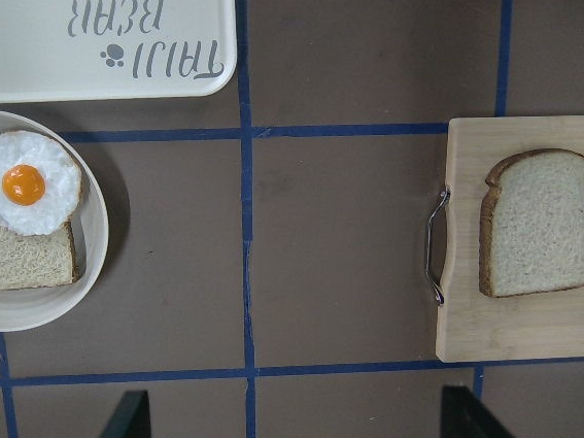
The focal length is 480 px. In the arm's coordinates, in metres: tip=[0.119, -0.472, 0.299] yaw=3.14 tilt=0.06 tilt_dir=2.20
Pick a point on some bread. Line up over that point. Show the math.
Bread: at (533, 205)
Going straight down, the gripper lands at: (259, 242)
Error right in the picture ≈ 0.254 m
Error up in the picture ≈ 0.033 m
Picture right, in the arm's axes = (cos(yaw), sin(yaw)) = (cos(3.14), sin(3.14)) = (-1.000, 0.002)
Picture up, in the arm's axes = (-sin(yaw), cos(yaw)) = (-0.002, -1.000)
Move = error right × picture right + error up × picture up = 0.254 × (-1.000, 0.002) + 0.033 × (-0.002, -1.000) = (-0.254, -0.032) m
Goal = tip + move = (0.119, -0.472) + (-0.254, -0.032) = (-0.135, -0.504) m
Distance to move = √((-0.254)² + (-0.032)²) = 0.256 m
Lined up to begin with (within 0.02 m)? 0.256 ≥ 0.02, so no
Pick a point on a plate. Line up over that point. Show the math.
Plate: at (20, 308)
Going straight down, the gripper lands at: (259, 242)
Error right in the picture ≈ -0.230 m
Error up in the picture ≈ -0.055 m
Picture right, in the arm's axes = (cos(yaw), sin(yaw)) = (cos(3.14), sin(3.14)) = (-1.000, 0.002)
Picture up, in the arm's axes = (-sin(yaw), cos(yaw)) = (-0.002, -1.000)
Move = error right × picture right + error up × picture up = -0.230 × (-1.000, 0.002) + (-0.055) × (-0.002, -1.000) = (0.230, 0.055) m
Goal = tip + move = (0.119, -0.472) + (0.230, 0.055) = (0.349, -0.417) m
Distance to move = √(0.230² + 0.055²) = 0.236 m
Lined up to begin with (within 0.02 m)? 0.236 ≥ 0.02, so no
